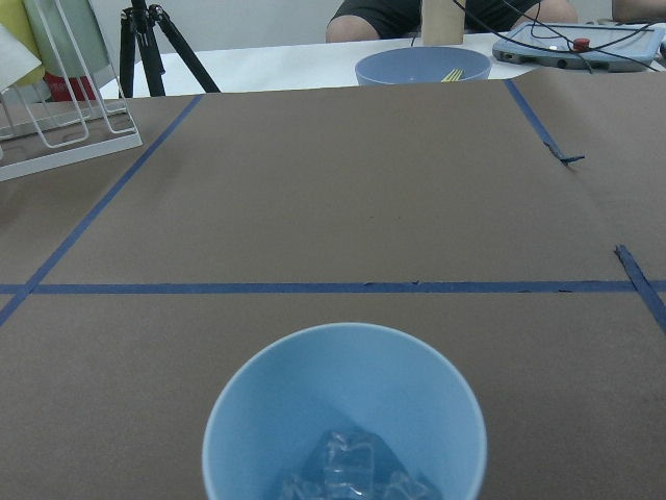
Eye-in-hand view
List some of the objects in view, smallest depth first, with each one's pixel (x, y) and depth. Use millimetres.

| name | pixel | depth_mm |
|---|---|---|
| clear ice cube | [349, 469] | 182 |
| beige cylinder | [14, 16] | 465 |
| white wire dish rack | [37, 133] | 573 |
| black tripod | [137, 22] | 741 |
| yellow fork | [455, 75] | 762 |
| blue bowl | [427, 64] | 781 |
| white electronic device | [619, 48] | 915 |
| beige cylinder | [442, 21] | 1100 |

